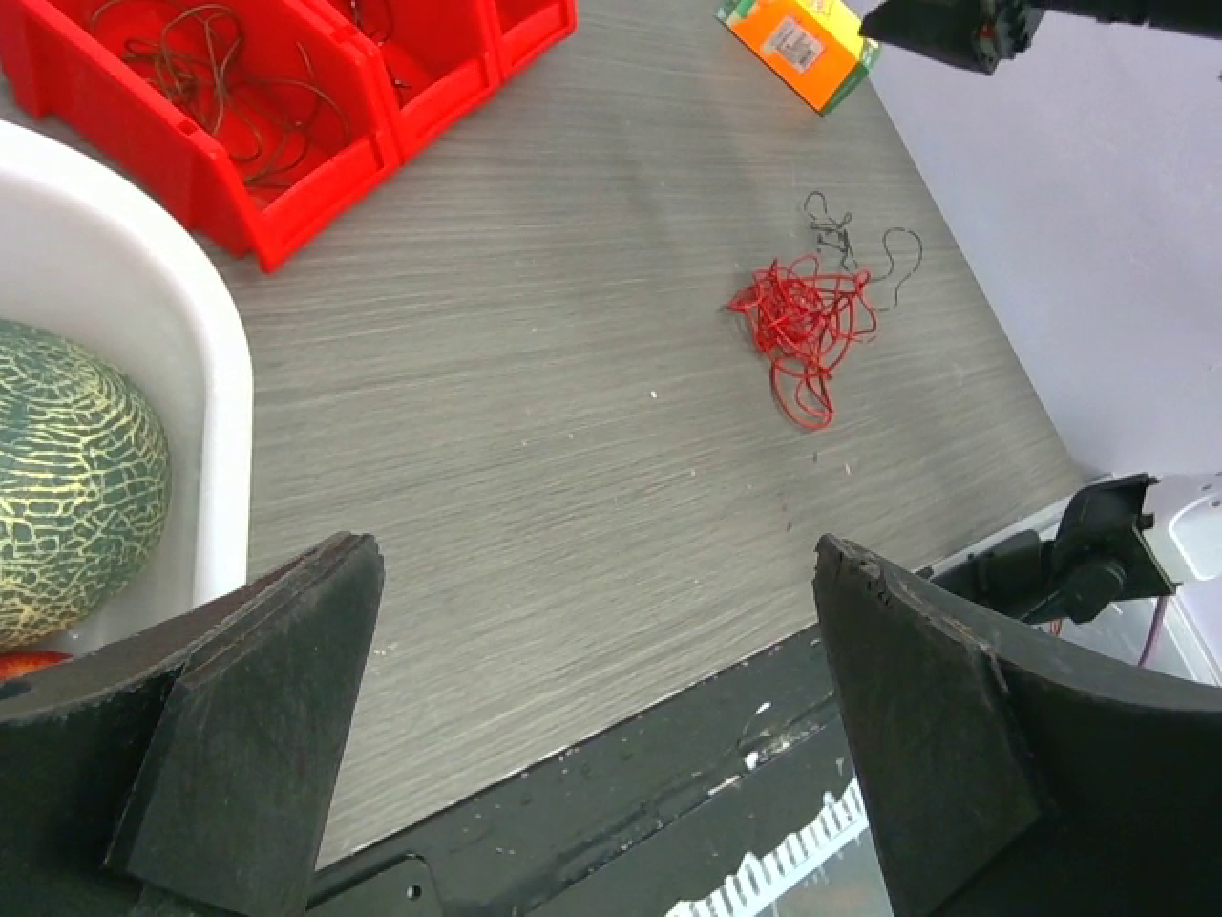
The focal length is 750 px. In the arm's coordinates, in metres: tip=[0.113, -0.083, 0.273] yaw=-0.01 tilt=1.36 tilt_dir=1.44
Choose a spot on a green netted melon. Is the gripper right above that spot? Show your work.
Green netted melon: at (83, 438)
Spot straight below the gripper: (338, 713)
Gap right in the image: about -0.114 m
Gap up in the image: about 0.068 m
Image right, in the arm's axes = (cos(yaw), sin(yaw)) = (cos(-0.01), sin(-0.01)) = (1.000, -0.010)
Image up, in the arm's axes = (-sin(yaw), cos(yaw)) = (0.010, 1.000)
Move = gap right * image right + gap up * image up = -0.114 * (1.000, -0.010) + 0.068 * (0.010, 1.000) = (-0.113, 0.069) m
New position = tip + move = (0.113, -0.083) + (-0.113, 0.069) = (0.000, -0.014) m
Distance to move = sqrt((-0.113)^2 + 0.069^2) = 0.132 m
Lined up (within 0.02 m)? 0.132 >= 0.02, so no
